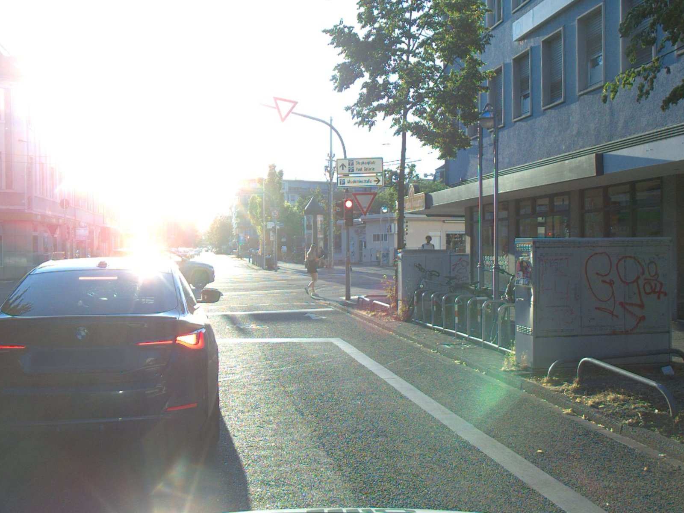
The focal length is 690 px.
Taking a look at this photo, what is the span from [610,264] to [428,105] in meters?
9.44

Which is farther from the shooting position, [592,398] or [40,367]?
[592,398]

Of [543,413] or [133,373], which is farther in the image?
[543,413]

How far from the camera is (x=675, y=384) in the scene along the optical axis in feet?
24.3

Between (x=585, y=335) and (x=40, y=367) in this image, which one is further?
(x=585, y=335)

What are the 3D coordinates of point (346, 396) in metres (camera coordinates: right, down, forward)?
(0.04, 1.45, 7.47)

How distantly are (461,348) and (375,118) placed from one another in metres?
6.84

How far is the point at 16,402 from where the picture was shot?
434 cm

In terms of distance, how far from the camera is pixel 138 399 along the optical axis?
4452 millimetres

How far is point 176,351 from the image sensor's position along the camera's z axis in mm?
4562

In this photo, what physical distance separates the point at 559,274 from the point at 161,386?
603 centimetres

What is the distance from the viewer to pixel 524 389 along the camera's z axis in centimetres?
814

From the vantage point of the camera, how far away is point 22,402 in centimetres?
438

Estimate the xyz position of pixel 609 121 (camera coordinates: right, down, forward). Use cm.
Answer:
(607, -293, 1584)

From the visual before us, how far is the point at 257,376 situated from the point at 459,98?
31.7 feet

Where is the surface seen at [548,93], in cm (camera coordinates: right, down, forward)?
(556, -419, 1873)

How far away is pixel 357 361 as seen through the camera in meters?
9.91

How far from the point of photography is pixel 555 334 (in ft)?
29.3

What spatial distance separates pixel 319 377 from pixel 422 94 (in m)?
9.28

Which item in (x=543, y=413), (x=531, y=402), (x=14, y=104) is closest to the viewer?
(x=543, y=413)

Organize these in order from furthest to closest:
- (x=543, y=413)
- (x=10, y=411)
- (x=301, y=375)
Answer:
(x=301, y=375)
(x=543, y=413)
(x=10, y=411)

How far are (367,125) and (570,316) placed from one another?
8418 millimetres

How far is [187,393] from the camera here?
458 cm
